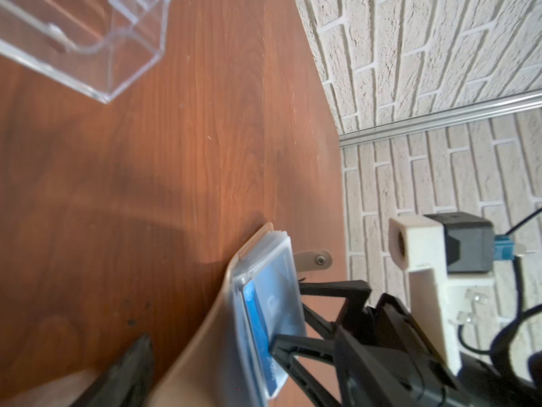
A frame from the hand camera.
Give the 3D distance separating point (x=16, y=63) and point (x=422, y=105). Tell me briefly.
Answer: ~83.7 cm
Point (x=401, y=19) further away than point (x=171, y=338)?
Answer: yes
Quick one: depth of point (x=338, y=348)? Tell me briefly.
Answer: Around 9.1 cm.
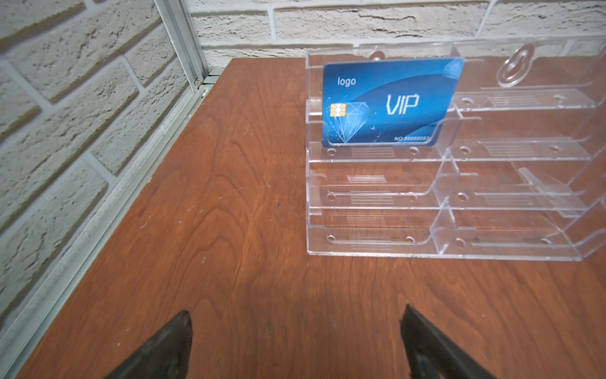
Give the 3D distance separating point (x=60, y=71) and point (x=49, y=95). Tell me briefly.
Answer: ~2.5 cm
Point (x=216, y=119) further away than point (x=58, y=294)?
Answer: yes
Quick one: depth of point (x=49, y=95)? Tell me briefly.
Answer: Around 19.0 cm.
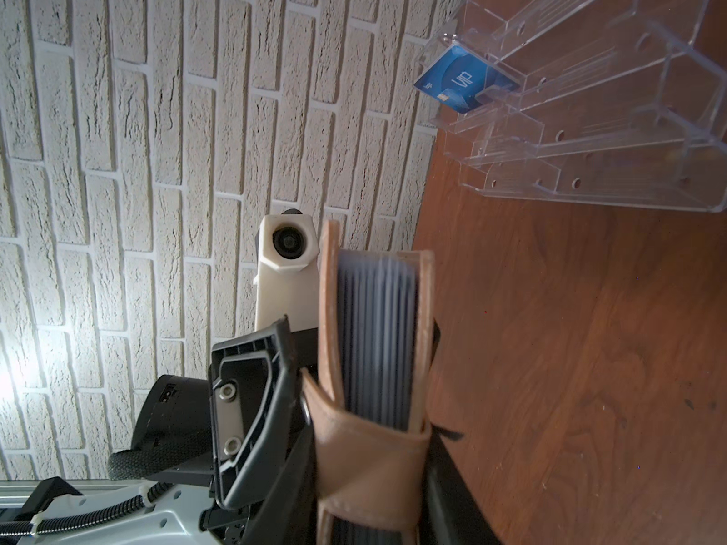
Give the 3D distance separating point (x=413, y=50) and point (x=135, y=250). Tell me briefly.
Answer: ~54.9 cm
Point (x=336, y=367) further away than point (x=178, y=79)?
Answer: no
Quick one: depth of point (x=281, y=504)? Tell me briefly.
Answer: Around 6.8 cm.
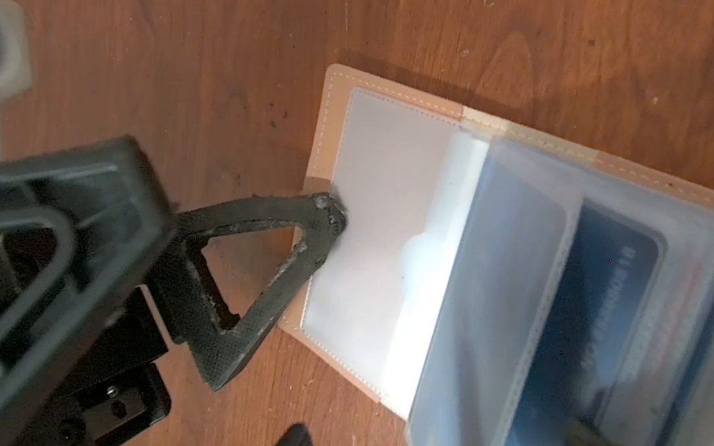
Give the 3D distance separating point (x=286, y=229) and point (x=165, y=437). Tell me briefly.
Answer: ~15.6 cm
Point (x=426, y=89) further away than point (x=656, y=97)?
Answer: yes
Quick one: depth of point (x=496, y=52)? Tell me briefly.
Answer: Around 13.0 cm.
